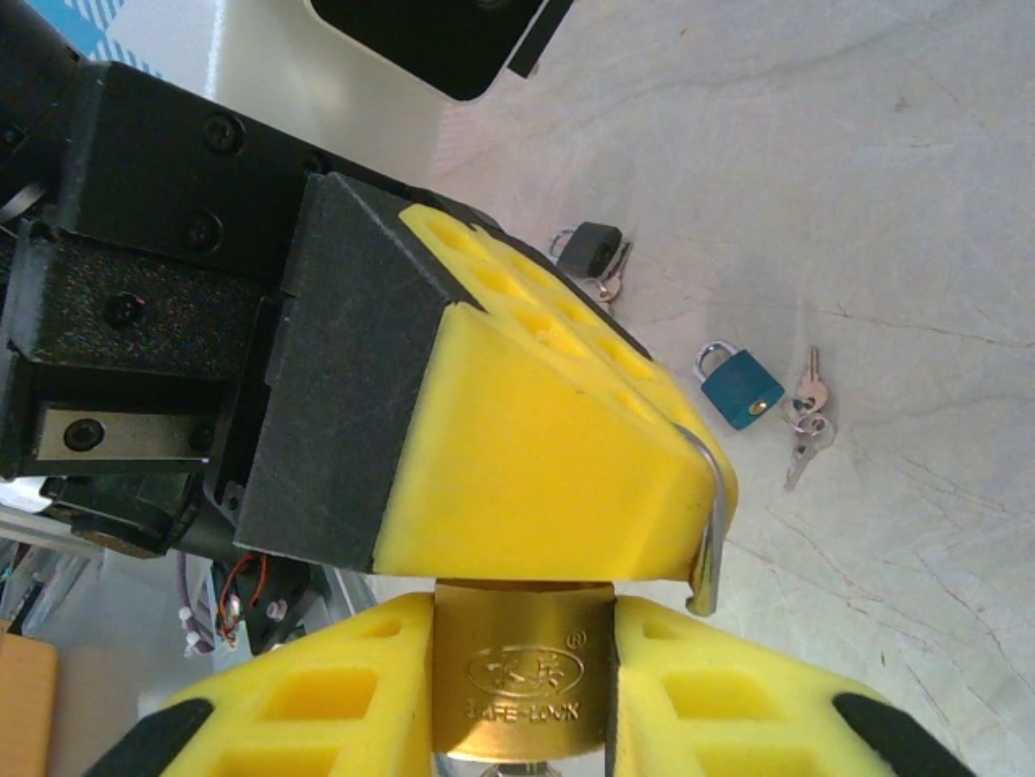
Query: I need the actual distance from the dark padlock at [586, 250] to the brass padlock at [518, 670], not the on-screen one. Give it in m. Tell me briefly.
Result: Looks like 0.297 meters.
Query: I'm curious how wide the small blue padlock at [743, 387] is. Give it in m. Tell me briefly.
Result: Just about 0.024 meters.
Query: Distance of the small blue padlock at [743, 387] from the lens? Give it in m. Tell me briefly.
Result: 0.252 meters, roughly.
Query: how far is the small blue padlock at [743, 387] from the silver shackle at [710, 518] in real life
Give it in m. Tell me briefly.
Result: Close to 0.189 meters.
